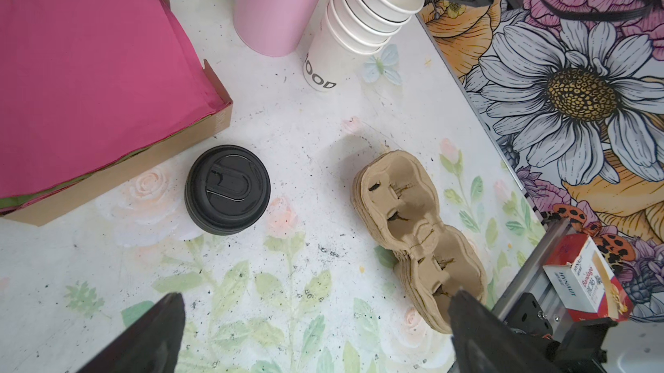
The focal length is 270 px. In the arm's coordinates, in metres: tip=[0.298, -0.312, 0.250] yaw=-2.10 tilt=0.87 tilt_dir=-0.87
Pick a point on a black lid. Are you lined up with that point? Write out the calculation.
Black lid: pixel (228, 189)
Spot straight below the gripper: (240, 274)
Error right in the image ≈ -0.025 m
Error up in the image ≈ 0.082 m
Image right, in the arm's axes = (cos(yaw), sin(yaw)) = (cos(-2.10), sin(-2.10)) = (-0.505, -0.863)
Image up, in the arm's axes = (-sin(yaw), cos(yaw)) = (0.863, -0.505)
Move = error right * image right + error up * image up = -0.025 * (-0.505, -0.863) + 0.082 * (0.863, -0.505) = (0.083, -0.020) m
Goal = tip + move = (0.298, -0.312) + (0.083, -0.020) = (0.381, -0.332) m
Distance to move = sqrt(0.083^2 + (-0.020)^2) = 0.085 m
Lined up (within 0.02 m)? 0.085 >= 0.02, so no
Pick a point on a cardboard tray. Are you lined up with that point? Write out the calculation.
Cardboard tray: pixel (119, 176)
Spot straight below the gripper: (240, 274)
Error right in the image ≈ -0.127 m
Error up in the image ≈ 0.089 m
Image right, in the arm's axes = (cos(yaw), sin(yaw)) = (cos(-2.10), sin(-2.10)) = (-0.505, -0.863)
Image up, in the arm's axes = (-sin(yaw), cos(yaw)) = (0.863, -0.505)
Move = error right * image right + error up * image up = -0.127 * (-0.505, -0.863) + 0.089 * (0.863, -0.505) = (0.141, 0.065) m
Goal = tip + move = (0.298, -0.312) + (0.141, 0.065) = (0.439, -0.247) m
Distance to move = sqrt(0.141^2 + 0.065^2) = 0.155 m
Lined up (within 0.02 m)? 0.155 >= 0.02, so no
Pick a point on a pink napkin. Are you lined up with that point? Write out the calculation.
Pink napkin: pixel (52, 75)
Spot straight below the gripper: (240, 274)
Error right in the image ≈ -0.195 m
Error up in the image ≈ 0.172 m
Image right, in the arm's axes = (cos(yaw), sin(yaw)) = (cos(-2.10), sin(-2.10)) = (-0.505, -0.863)
Image up, in the arm's axes = (-sin(yaw), cos(yaw)) = (0.863, -0.505)
Move = error right * image right + error up * image up = -0.195 * (-0.505, -0.863) + 0.172 * (0.863, -0.505) = (0.247, 0.081) m
Goal = tip + move = (0.298, -0.312) + (0.247, 0.081) = (0.545, -0.231) m
Distance to move = sqrt(0.247^2 + 0.081^2) = 0.260 m
Lined up (within 0.02 m)? 0.260 >= 0.02, so no
